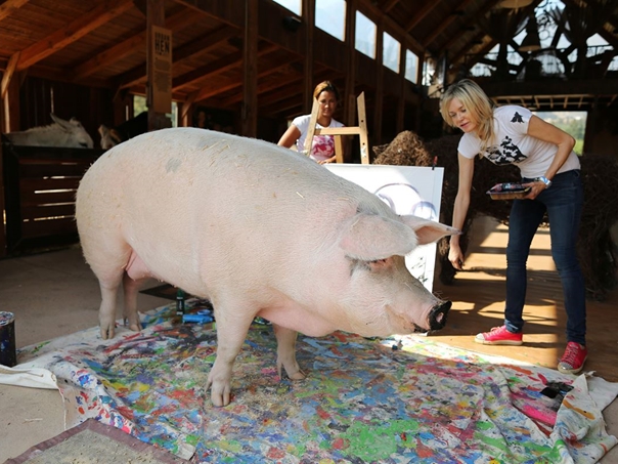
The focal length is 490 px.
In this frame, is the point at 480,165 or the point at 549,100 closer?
the point at 480,165

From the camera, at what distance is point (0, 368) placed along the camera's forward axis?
7.63ft

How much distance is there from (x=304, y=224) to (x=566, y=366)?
1809mm

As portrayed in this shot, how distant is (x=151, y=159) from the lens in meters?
2.27

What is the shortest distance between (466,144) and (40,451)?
2517mm

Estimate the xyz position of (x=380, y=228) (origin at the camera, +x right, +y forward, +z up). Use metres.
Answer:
(0.23, 1.61, 0.01)

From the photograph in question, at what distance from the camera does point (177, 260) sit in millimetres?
2179

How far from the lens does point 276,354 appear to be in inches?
106

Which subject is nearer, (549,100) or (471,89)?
(471,89)

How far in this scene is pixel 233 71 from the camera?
10627 mm

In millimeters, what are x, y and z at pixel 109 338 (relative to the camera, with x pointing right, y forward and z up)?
(-1150, 2820, -615)

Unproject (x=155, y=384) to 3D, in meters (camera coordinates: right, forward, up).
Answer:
(-0.73, 2.30, -0.72)

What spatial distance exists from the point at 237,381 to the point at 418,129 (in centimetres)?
1474

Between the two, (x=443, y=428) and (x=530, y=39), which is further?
(x=530, y=39)

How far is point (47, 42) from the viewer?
7.67m

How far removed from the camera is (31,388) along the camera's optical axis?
2263 millimetres

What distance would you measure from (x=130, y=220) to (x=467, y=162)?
188cm

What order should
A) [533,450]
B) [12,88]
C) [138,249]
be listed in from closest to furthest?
[533,450] → [138,249] → [12,88]

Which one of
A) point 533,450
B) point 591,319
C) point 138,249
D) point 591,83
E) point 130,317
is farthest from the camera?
point 591,83

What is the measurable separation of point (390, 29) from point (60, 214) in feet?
33.9

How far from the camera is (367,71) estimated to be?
39.6 feet

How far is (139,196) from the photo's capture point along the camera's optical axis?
7.45ft

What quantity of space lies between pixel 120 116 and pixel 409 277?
9.89 meters
